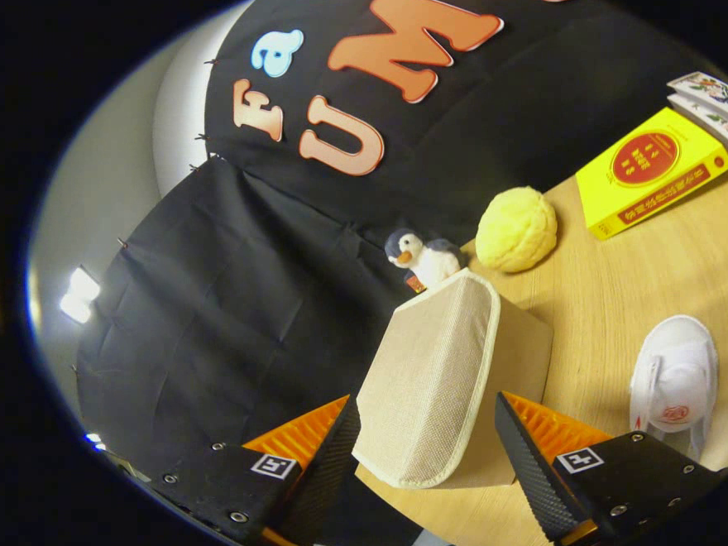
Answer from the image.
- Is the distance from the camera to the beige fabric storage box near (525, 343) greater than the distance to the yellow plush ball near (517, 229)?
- No.
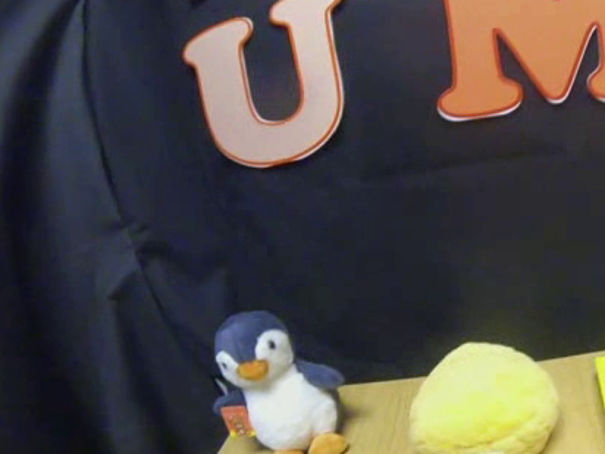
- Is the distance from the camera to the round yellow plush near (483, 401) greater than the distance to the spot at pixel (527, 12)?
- No.
